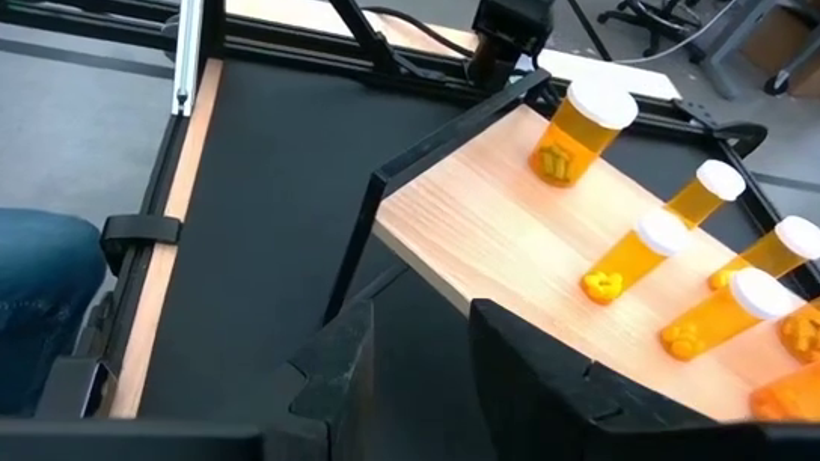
If this photo were rotated 90 degrees clockwise, would the white cap at [603, 103] end up nearer the bottom or top?
Answer:
bottom
If a strip of tape covers one side edge of the picture far enough to hide the white cap at [603, 103] but not the orange medicine bottle at [751, 302], which edge is it on: right or left?
Answer:
left
